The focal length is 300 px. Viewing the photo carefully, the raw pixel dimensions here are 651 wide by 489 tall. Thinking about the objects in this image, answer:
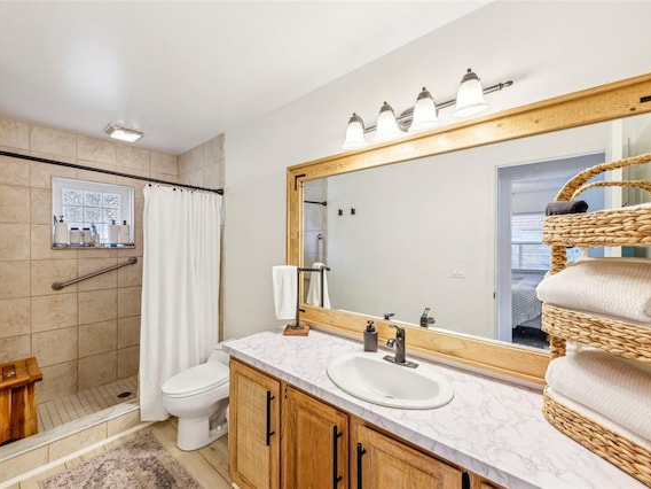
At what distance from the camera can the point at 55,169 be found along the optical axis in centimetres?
251

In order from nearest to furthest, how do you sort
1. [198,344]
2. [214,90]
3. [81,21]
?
[81,21] → [214,90] → [198,344]

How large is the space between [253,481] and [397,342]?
999mm

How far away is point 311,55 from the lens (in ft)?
5.40

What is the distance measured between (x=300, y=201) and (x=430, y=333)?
114 centimetres

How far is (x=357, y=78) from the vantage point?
177 cm

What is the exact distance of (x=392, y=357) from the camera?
1.44 metres

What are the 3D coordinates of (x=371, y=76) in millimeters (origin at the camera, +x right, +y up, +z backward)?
(253, 939, -1698)

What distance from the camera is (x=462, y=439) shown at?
882 millimetres

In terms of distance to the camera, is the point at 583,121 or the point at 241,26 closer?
the point at 583,121

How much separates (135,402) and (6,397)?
2.53 ft

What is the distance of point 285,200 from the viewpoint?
213cm

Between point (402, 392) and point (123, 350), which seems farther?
point (123, 350)

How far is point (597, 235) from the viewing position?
32.7 inches

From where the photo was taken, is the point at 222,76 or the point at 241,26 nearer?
the point at 241,26

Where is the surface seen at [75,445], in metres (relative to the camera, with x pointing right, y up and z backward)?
(-1.67, -1.34, -1.90)

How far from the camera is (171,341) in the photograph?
7.60 feet

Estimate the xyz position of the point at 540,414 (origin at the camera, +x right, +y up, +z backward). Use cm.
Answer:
(69, -55, -101)

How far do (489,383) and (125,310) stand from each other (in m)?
3.19

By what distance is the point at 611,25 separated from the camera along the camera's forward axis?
1074mm

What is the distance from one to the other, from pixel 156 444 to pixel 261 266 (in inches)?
56.0

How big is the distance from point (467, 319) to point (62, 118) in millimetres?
3179

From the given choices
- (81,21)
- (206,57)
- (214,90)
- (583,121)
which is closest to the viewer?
(583,121)
